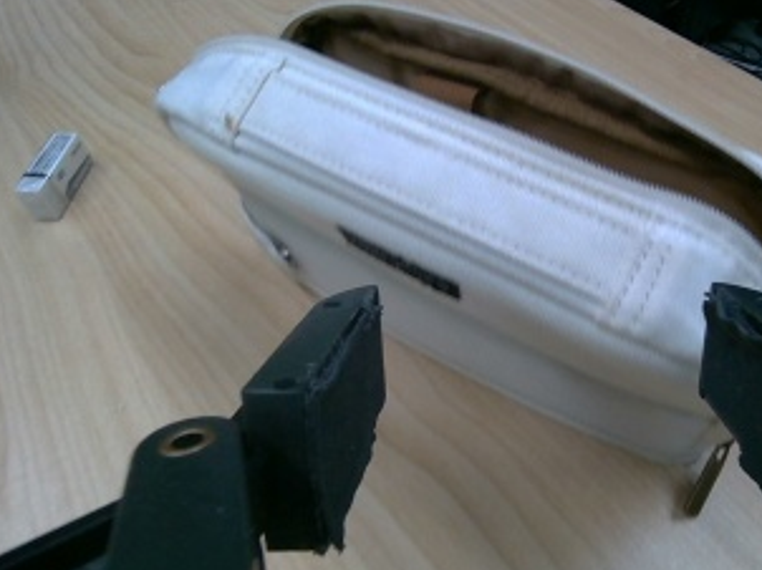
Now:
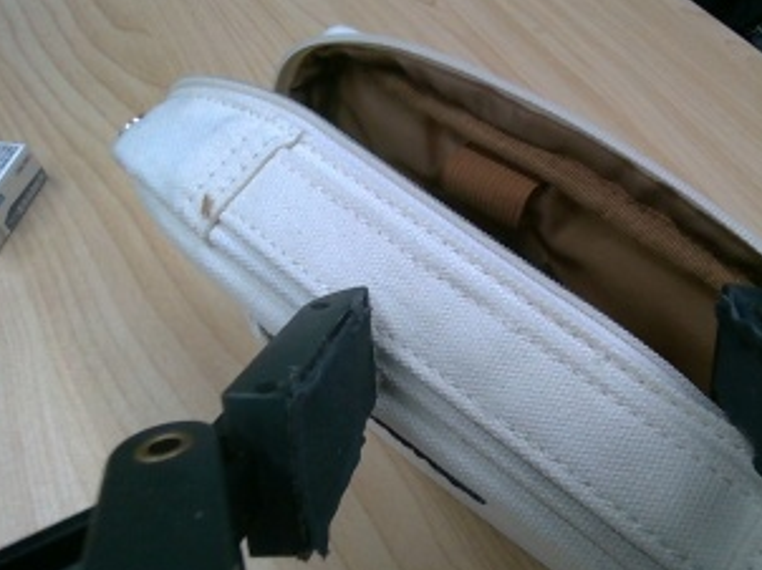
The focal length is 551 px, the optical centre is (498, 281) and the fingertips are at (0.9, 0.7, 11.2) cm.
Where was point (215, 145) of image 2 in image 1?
[226, 79]
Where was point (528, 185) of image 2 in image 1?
[473, 91]
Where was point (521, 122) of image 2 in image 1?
[460, 45]
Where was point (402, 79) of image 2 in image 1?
[372, 32]
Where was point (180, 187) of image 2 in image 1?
[208, 115]
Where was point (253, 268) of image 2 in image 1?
[268, 159]
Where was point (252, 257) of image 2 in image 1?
[266, 150]
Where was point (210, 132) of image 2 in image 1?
[221, 72]
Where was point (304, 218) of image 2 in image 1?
[297, 114]
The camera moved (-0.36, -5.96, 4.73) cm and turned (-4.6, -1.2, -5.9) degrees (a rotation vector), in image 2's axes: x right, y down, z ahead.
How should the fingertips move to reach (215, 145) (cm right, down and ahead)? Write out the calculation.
Same point in image 1: (226, 79)
Lens distortion: small
With the camera's turn undone = (226, 79) rotated by (4.6, 1.2, 5.9) degrees = (256, 2)
Parallax in y = 2 − 145 = -143 px
Pixels from centre = 2 − 281 = -279 px
Depth = (focal length × move down − pixels from centre × move ahead) / parallax = (551 × (-5.96) − (-279) × 4.73) / (-143) = (-3283.96 − (-1319.67)) / (-143) = -1964.29 / (-143) = 13.7 cm
Right of the camera = (x − centre x) × depth / focal length = (215 − 498) × 13.7 / 551 = -7.0 cm
Down from the camera = (y − centre y) × depth / focal length = (145 − 281) × 13.7 / 551 = -3.4 cm
Offset = (right, down, depth) − fingertips = (-7.0, -3.4, 13.7) − (0.9, 0.7, 11.2) = (-7.9, -4.1, 2.5) cm
Is that point where the fingertips would close? no
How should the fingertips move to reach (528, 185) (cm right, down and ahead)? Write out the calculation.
Same point in image 1: (473, 91)
Lens distortion: small
With the camera's turn undone = (473, 91) rotated by (4.6, 1.2, 5.9) degrees = (507, 39)
Parallax in y = 39 − 185 = -146 px
Pixels from centre = 39 − 281 = -242 px
Depth = (focal length × move down − pixels from centre × move ahead) / parallax = (551 × (-5.96) − (-242) × 4.73) / (-146) = (-3283.96 − (-1144.66)) / (-146) = -2139.3 / (-146) = 14.7 cm
Right of the camera = (x − centre x) × depth / focal length = (528 − 498) × 14.7 / 551 = 0.8 cm
Down from the camera = (y − centre y) × depth / focal length = (185 − 281) × 14.7 / 551 = -2.6 cm
Offset = (right, down, depth) − fingertips = (0.8, -2.6, 14.7) − (0.9, 0.7, 11.2) = (-0.1, -3.3, 3.5) cm
Is that point where the fingertips would close? no
